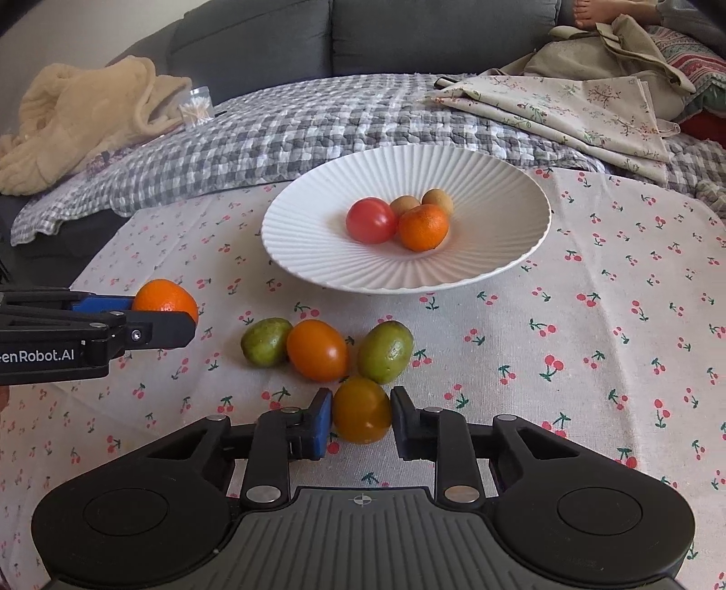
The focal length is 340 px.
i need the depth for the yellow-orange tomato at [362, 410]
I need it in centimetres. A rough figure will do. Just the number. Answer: 13
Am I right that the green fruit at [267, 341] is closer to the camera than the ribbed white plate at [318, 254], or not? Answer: Yes
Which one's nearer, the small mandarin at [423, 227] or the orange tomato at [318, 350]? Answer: orange tomato
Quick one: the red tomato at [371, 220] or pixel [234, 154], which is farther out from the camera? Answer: pixel [234, 154]
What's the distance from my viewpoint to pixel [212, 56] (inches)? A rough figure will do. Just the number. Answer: 29
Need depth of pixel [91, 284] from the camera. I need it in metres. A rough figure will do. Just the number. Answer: 0.33
